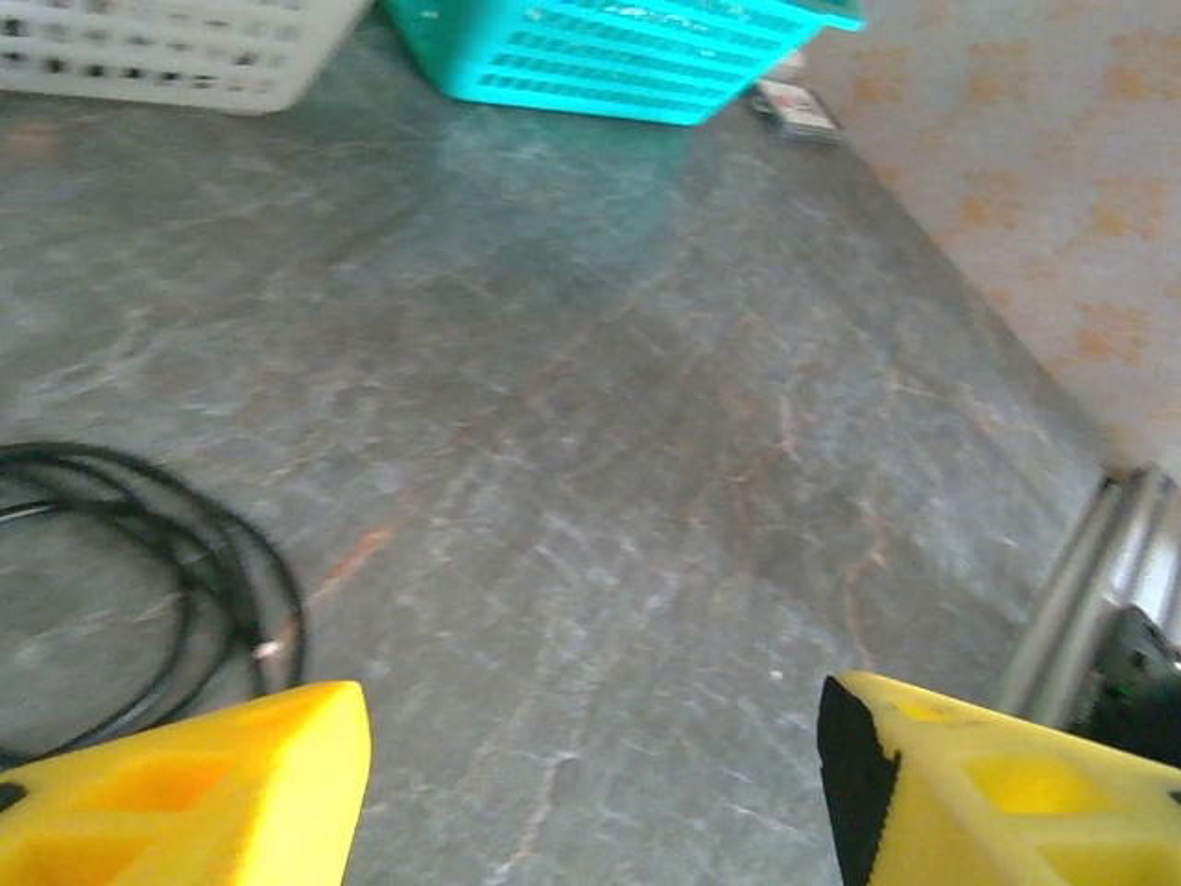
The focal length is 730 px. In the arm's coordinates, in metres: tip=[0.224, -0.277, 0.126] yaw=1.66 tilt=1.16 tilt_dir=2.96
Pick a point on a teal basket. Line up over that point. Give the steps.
Teal basket: pixel (646, 59)
Where the gripper would land: (349, 832)
Offset right in the image ≈ 0.067 m
Offset up in the image ≈ 0.340 m
Image right, in the arm's axes = (cos(yaw), sin(yaw)) = (cos(1.66), sin(1.66)) = (-0.089, 0.996)
Image up, in the arm's axes = (-sin(yaw), cos(yaw)) = (-0.996, -0.089)
Move = offset right × image right + offset up × image up = 0.067 × (-0.089, 0.996) + 0.340 × (-0.996, -0.089) = (-0.345, 0.036) m
Goal = tip + move = (0.224, -0.277) + (-0.345, 0.036) = (-0.121, -0.241) m
Distance to move = √((-0.345)² + 0.036²) = 0.347 m
Already lined up (within 0.02 m)? 0.347 ≥ 0.02, so no
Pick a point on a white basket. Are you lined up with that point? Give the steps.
White basket: pixel (244, 56)
Where the gripper would land: (349, 832)
Offset right in the image ≈ -0.089 m
Offset up in the image ≈ 0.220 m
Image right, in the arm's axes = (cos(yaw), sin(yaw)) = (cos(1.66), sin(1.66)) = (-0.089, 0.996)
Image up, in the arm's axes = (-sin(yaw), cos(yaw)) = (-0.996, -0.089)
Move = offset right × image right + offset up × image up = -0.089 × (-0.089, 0.996) + 0.220 × (-0.996, -0.089) = (-0.211, -0.108) m
Goal = tip + move = (0.224, -0.277) + (-0.211, -0.108) = (0.013, -0.385) m
Distance to move = √((-0.211)² + (-0.108)²) = 0.237 m
Lined up (within 0.02 m)? 0.237 ≥ 0.02, so no
